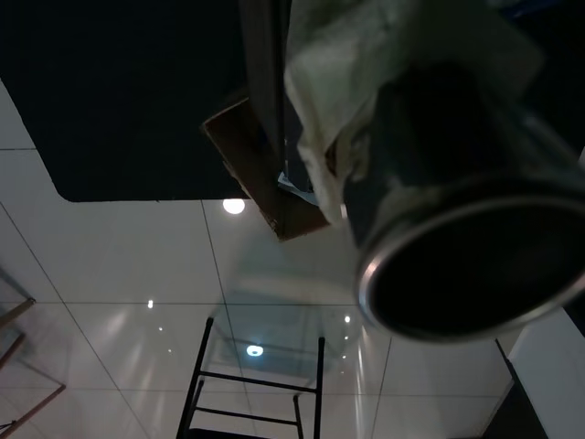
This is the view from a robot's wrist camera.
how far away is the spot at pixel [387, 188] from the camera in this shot 109mm
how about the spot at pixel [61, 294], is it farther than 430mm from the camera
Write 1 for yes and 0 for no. 1
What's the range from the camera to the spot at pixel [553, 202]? 99mm
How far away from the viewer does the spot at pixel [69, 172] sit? 803mm
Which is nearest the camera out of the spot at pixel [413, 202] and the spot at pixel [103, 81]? the spot at pixel [413, 202]
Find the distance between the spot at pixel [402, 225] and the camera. 99mm
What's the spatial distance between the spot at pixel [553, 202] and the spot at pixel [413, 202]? 39mm
